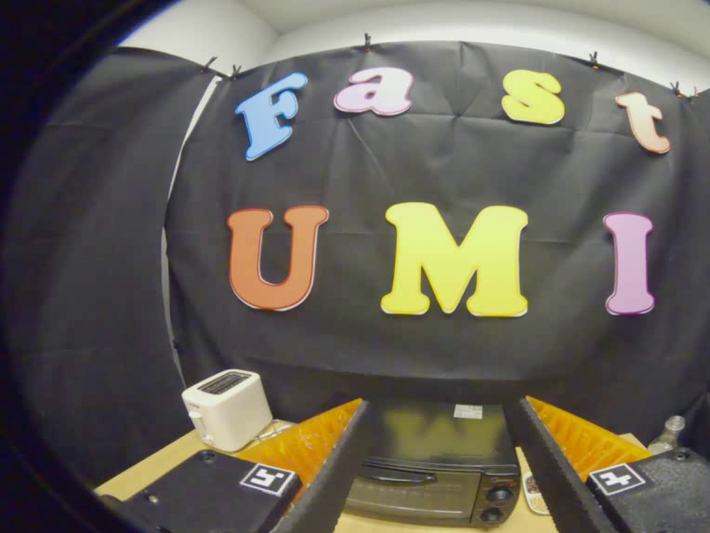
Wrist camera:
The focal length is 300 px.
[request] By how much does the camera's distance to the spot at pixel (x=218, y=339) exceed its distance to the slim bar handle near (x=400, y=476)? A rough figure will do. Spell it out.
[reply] fifty-five centimetres
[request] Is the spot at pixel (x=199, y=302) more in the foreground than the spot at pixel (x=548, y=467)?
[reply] no
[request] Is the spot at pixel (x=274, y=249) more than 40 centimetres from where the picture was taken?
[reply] yes
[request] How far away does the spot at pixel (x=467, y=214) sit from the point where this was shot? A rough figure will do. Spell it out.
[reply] sixty-eight centimetres
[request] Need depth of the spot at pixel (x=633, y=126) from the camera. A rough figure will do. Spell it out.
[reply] forty-nine centimetres
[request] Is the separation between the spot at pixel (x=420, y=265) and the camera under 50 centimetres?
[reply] no
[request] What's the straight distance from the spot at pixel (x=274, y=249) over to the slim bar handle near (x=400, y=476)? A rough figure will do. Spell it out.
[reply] sixty-eight centimetres
